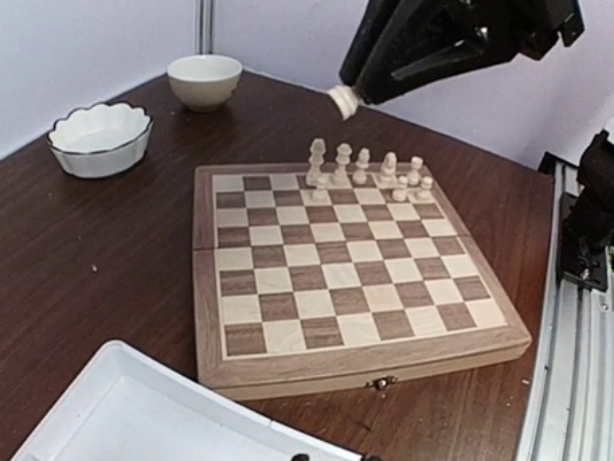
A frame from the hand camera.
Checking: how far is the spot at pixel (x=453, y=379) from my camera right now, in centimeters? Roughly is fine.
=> 35 cm.
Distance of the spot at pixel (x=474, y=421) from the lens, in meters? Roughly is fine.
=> 0.32 m.
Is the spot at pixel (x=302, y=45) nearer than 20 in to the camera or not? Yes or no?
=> No.
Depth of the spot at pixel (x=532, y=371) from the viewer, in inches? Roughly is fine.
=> 14 in.
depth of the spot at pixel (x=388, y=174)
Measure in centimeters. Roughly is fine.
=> 51 cm.
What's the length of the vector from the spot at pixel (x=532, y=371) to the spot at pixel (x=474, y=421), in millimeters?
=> 85 mm.
